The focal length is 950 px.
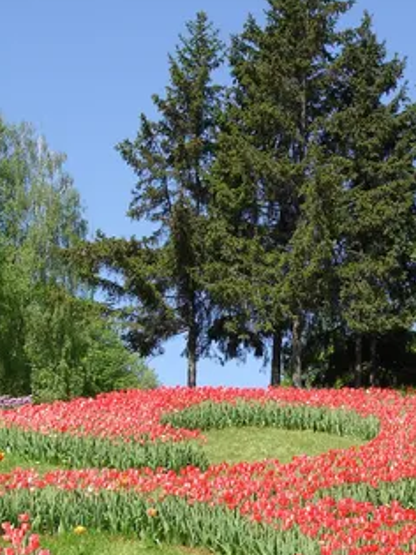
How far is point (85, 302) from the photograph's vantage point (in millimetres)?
33238

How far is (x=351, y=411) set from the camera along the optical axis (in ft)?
57.4

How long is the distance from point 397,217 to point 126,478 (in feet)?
67.6

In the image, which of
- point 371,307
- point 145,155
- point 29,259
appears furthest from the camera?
point 29,259

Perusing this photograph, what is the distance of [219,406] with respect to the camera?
18.0 meters

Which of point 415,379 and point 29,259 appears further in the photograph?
point 29,259

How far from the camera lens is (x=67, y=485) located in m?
10.3

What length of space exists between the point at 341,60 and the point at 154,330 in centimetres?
1062

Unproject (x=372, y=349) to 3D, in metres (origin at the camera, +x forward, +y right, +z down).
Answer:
(29.82, 5.25, 2.30)

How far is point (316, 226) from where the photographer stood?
28.1 meters

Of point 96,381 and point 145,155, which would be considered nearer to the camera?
point 145,155

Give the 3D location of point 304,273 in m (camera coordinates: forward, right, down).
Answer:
(27.39, 2.79, -0.10)

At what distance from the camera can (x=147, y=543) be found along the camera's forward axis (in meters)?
9.45

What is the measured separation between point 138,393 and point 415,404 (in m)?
6.05

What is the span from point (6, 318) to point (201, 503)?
30.9 m

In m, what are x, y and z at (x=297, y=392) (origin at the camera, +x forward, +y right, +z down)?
(20.02, 1.90, 2.45)

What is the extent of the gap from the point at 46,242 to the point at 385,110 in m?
17.8

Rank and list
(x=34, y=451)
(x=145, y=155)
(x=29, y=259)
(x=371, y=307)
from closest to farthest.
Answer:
(x=34, y=451) → (x=371, y=307) → (x=145, y=155) → (x=29, y=259)

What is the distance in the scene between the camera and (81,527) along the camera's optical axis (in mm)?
9043

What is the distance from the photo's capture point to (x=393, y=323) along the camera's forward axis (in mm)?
28160

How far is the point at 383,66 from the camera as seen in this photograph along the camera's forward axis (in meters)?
32.5

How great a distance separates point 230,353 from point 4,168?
18.3 meters

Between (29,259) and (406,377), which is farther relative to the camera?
(29,259)
